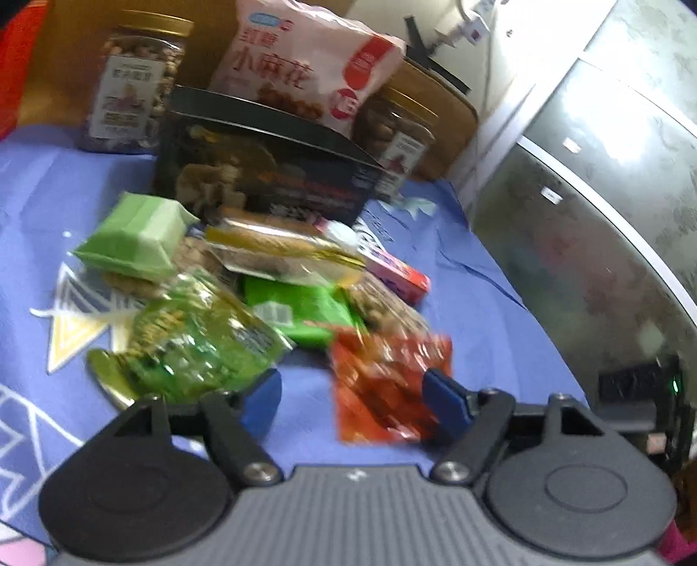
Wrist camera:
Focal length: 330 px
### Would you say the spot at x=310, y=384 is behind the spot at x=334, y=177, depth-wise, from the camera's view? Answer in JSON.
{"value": false}

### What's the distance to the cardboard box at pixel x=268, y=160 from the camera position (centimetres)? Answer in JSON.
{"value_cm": 22.1}

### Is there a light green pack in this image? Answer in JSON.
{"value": true}

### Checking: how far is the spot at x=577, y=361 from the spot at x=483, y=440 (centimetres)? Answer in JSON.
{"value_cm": 58.5}

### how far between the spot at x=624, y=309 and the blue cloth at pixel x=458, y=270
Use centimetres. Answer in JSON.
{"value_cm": 34.6}

